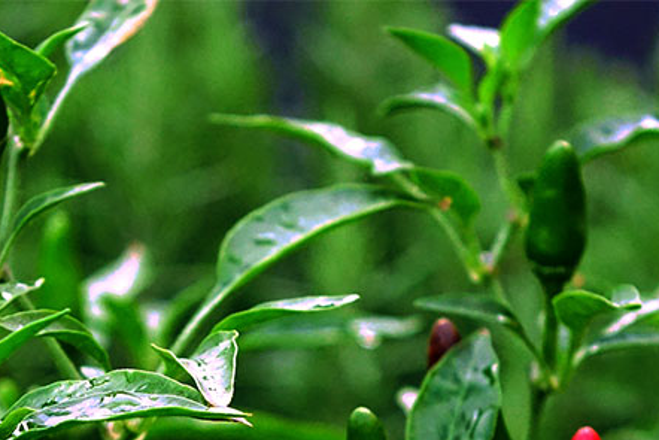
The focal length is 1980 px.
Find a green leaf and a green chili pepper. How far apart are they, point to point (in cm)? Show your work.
Green leaf: pixel (114, 400), depth ≈ 31.1 cm
Green chili pepper: pixel (556, 214), depth ≈ 38.1 cm
Offset across the image ≈ 8.7 cm
Depth offset = 38.1 − 31.1 = 7.0 cm
Distance = √(offset across the image² + depth offset²) = √(8.7² + 7.0²) = 11.2 cm
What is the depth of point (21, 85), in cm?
35.7
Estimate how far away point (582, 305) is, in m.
0.37
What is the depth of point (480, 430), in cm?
36.5
